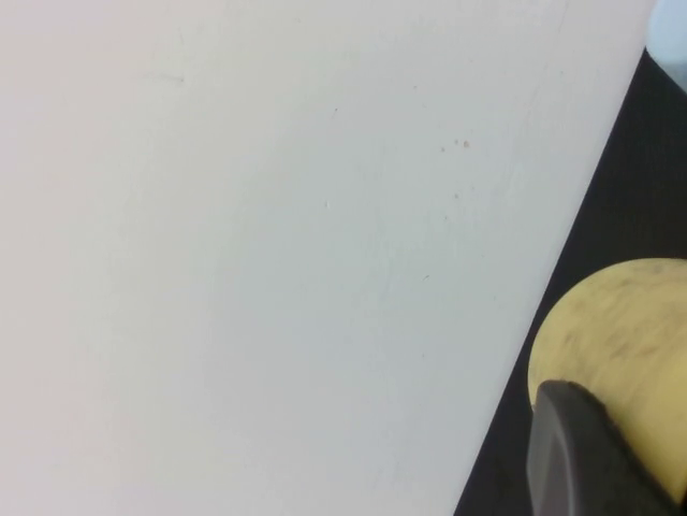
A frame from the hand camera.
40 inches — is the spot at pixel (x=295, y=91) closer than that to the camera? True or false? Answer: True.
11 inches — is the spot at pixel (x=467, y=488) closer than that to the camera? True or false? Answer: False.
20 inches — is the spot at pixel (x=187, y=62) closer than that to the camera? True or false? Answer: True.
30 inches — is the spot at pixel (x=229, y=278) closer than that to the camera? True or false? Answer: True.
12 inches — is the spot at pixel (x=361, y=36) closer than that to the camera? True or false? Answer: False.
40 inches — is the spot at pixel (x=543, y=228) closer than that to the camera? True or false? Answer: True.
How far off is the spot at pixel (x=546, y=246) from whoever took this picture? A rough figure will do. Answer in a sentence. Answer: That's 23 inches.
